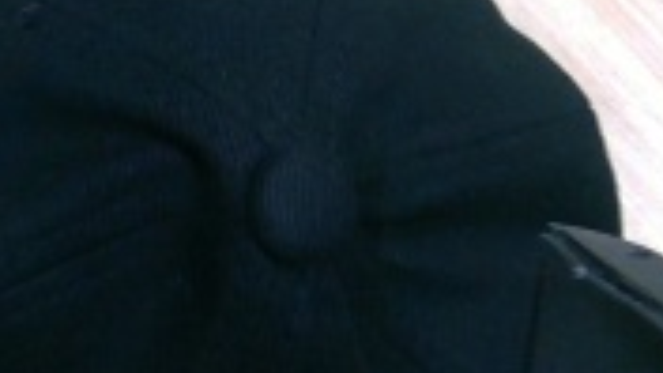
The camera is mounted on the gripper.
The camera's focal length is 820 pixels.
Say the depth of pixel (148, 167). Approx. 12.3 cm
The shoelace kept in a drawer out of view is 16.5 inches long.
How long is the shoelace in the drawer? The shoelace is 16.5 inches long.
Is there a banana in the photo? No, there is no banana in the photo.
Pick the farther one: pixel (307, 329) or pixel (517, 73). Pixel (517, 73)
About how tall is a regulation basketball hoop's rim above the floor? A regulation basketball rim is 10 feet, or about 3.05 metres, above the floor.
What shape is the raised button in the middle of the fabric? Round
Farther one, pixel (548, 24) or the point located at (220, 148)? Pixel (548, 24)
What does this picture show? It shows a close-up of dark fabric, apparently the top of a cap, with a covered button in the middle and a light surface at the upper right.
